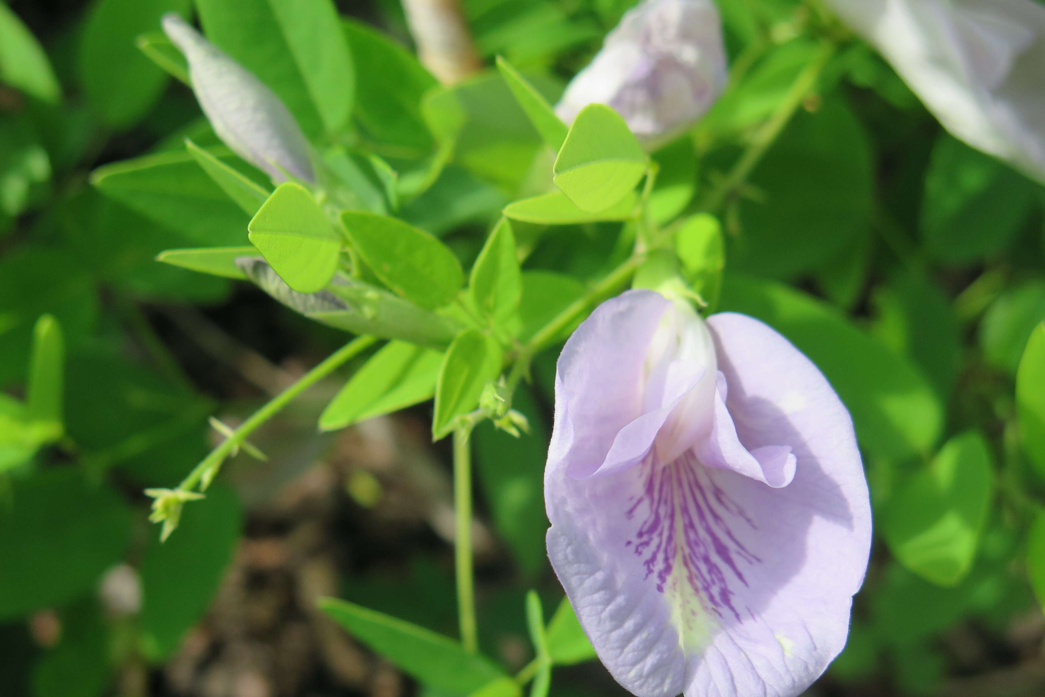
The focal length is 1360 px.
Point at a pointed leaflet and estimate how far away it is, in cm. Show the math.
Location: (416, 648)
Opposite edges: (319, 603), (496, 679)
Span in the image = sqrt((496 - 319)^2 + (679 - 603)^2) = 193 px
Real span: about 2.5 cm
Distance = focal length * real span / span in the image = 1360 * 2.5 / 193 = 17.6 cm
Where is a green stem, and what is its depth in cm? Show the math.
Location: (272, 410)
Opposite edges: (178, 488), (372, 336)
Span in the image = sqrt((372 - 178)^2 + (488 - 336)^2) = 246 px
Real span: about 2.7 cm
Distance = focal length * real span / span in the image = 1360 * 2.7 / 246 = 14.9 cm
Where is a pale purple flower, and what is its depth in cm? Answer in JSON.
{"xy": [704, 507], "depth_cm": 14.5}
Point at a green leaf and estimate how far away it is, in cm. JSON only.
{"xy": [9, 554], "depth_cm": 20.5}
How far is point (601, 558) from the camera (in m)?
0.135
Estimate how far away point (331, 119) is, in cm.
17.6
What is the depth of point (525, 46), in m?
0.201
